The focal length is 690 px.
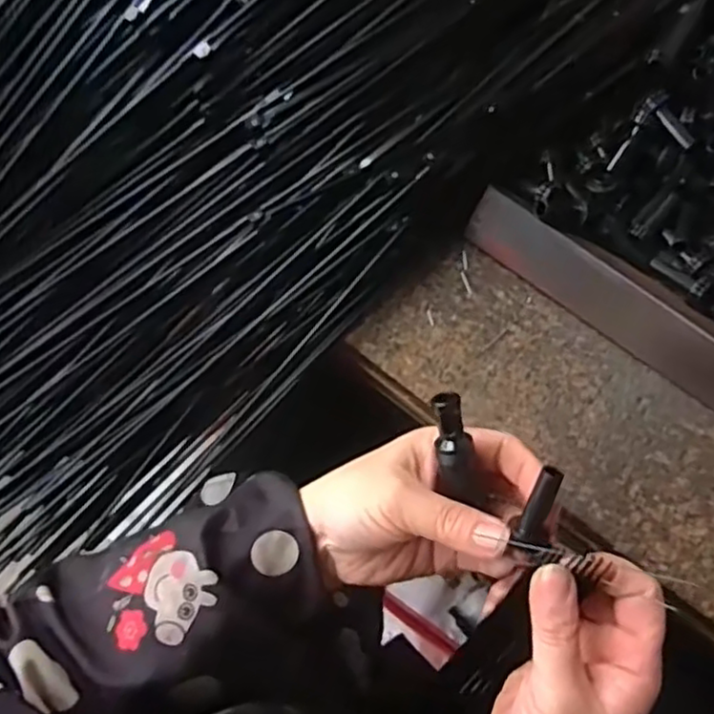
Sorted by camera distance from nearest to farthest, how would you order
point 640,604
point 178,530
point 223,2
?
point 640,604 < point 178,530 < point 223,2

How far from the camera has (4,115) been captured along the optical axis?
395 mm

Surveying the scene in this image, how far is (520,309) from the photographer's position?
0.422m

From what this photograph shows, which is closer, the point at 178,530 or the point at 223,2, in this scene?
the point at 178,530

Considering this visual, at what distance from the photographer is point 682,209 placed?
426 mm

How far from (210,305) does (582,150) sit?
0.805 ft

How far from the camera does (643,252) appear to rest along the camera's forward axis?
0.420 meters

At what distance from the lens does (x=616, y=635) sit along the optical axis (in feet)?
0.920

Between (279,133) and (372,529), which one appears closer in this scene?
(372,529)

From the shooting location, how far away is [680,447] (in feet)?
1.284

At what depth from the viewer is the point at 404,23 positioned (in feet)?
1.325

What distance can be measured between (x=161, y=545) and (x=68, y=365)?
129 mm

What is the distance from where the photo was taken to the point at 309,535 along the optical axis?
1.064 feet

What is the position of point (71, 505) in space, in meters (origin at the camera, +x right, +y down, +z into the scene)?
(-0.157, 0.083, 0.389)

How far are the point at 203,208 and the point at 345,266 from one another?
8.4 cm

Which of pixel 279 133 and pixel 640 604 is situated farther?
pixel 279 133

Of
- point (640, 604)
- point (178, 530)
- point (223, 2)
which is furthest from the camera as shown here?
point (223, 2)

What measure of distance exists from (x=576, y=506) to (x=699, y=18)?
0.298m

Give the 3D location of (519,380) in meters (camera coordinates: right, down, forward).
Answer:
(0.099, 0.015, 0.409)

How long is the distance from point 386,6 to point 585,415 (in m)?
0.259

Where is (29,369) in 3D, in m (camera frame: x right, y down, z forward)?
(-0.182, 0.009, 0.402)

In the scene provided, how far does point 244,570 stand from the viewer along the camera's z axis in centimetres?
32.1

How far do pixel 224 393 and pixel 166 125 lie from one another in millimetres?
151
